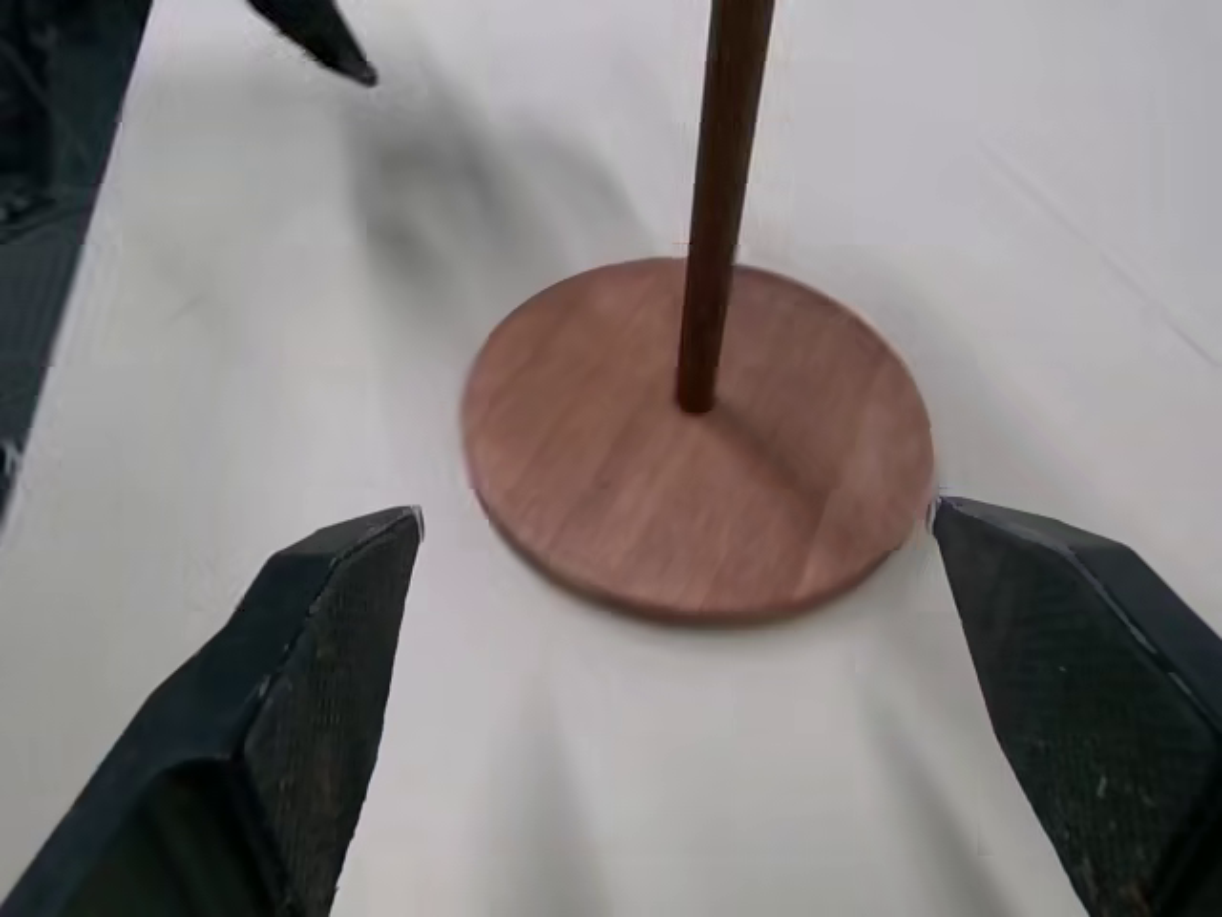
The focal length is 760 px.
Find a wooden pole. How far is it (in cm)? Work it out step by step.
Pixel: (715, 220)
Edge pixels: (694, 202), (742, 208)
Size in the image = √((742 − 694)² + (208 − 202)²) = 48 px
Physical size ≈ 1.1 cm
Depth = focal length × physical size / size in the image = 760 × 1.1 / 48 = 17.4 cm
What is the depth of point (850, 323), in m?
0.259
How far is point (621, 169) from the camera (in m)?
0.329
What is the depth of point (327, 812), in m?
0.069
